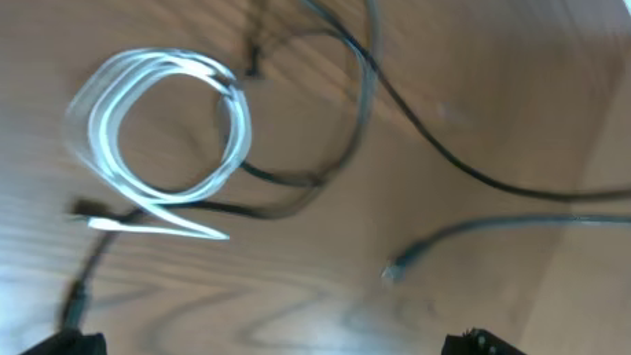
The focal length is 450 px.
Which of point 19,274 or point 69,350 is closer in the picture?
point 69,350

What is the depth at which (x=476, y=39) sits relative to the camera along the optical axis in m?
0.528

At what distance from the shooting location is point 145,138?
11.57 inches

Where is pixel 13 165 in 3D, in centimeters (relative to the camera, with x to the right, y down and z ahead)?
(-17.6, -0.7, 24.4)

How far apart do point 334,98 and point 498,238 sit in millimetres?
441

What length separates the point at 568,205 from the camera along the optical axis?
88.7cm

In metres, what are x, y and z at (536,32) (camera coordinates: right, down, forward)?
(0.289, -0.190, 0.620)

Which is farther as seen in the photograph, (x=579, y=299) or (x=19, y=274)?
(x=579, y=299)

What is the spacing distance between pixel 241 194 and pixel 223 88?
87mm

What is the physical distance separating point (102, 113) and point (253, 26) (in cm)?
12.7

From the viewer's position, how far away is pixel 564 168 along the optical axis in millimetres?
818

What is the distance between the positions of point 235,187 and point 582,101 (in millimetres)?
683

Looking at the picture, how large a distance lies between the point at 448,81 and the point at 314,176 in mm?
210

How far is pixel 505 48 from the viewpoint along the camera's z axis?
0.577 meters

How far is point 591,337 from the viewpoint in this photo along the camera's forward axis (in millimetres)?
828

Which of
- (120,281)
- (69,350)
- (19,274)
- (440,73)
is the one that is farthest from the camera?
(440,73)

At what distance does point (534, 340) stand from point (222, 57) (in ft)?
2.791

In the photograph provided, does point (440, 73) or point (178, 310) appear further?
point (440, 73)

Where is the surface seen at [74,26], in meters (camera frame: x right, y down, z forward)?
(-0.139, -0.087, 0.249)

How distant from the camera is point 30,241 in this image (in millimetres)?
259

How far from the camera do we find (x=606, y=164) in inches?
34.22

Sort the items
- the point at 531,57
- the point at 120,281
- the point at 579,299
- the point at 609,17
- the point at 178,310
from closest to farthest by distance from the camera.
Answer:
the point at 120,281
the point at 178,310
the point at 531,57
the point at 609,17
the point at 579,299

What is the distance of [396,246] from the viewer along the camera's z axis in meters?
0.532
